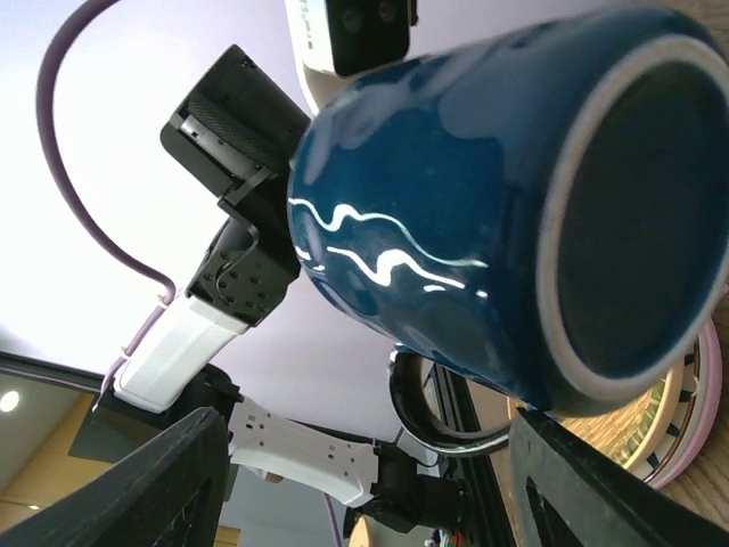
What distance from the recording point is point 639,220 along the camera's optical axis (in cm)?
9.0

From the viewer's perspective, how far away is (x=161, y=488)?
0.066 metres

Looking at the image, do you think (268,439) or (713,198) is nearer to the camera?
(713,198)

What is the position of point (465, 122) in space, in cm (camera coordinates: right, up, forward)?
(1.9, 2.8, 8.3)

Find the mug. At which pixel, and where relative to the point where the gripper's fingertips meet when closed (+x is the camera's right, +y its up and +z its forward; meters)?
(456, 227), offset (0.015, 0.043, -0.015)

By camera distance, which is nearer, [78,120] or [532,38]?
[532,38]

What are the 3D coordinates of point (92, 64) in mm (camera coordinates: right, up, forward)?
(-376, 291, 613)

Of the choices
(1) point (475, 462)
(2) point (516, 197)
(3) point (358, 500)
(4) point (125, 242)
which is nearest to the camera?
(2) point (516, 197)

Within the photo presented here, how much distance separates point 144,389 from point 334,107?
37.6 centimetres

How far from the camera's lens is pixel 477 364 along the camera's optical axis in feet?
0.295

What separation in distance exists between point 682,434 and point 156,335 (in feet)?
1.271

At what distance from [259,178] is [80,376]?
79.5cm

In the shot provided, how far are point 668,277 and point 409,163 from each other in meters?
0.063

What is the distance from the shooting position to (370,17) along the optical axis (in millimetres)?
178

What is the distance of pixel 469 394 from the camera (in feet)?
2.242

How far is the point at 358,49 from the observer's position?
0.181 meters

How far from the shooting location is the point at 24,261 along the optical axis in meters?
0.756

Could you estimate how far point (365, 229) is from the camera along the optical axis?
0.100 meters
